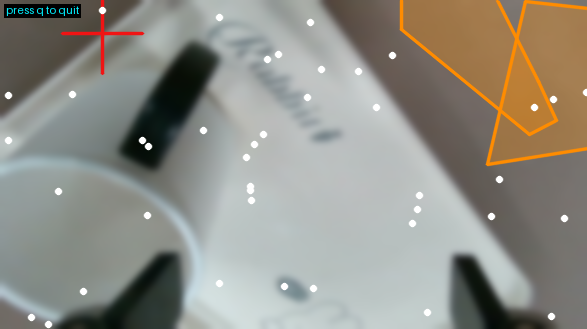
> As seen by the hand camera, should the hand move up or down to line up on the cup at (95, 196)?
up
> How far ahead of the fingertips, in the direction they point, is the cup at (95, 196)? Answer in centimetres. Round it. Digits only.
7
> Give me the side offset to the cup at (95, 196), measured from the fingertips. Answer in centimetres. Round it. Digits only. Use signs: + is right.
-12
